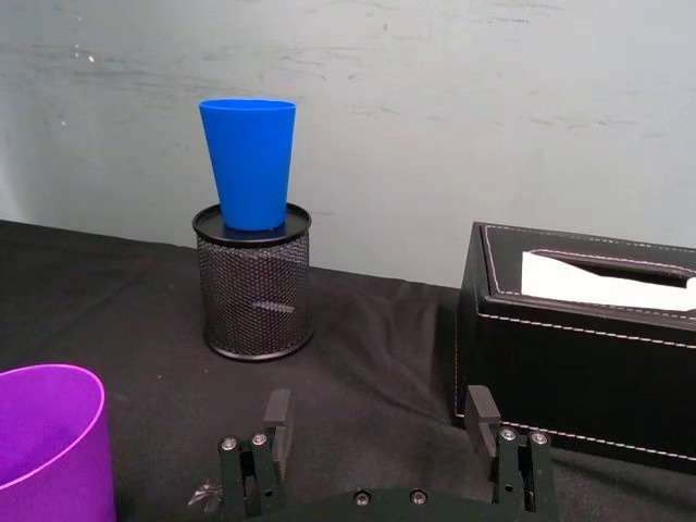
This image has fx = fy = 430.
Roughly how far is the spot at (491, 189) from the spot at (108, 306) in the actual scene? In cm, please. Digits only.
55.7
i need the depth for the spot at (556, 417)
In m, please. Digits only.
0.245
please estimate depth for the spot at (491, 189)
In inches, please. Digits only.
26.8
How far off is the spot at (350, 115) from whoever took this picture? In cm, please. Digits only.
67.6
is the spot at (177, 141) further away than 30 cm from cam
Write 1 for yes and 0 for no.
1
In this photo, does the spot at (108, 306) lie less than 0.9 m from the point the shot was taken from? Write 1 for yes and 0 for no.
1
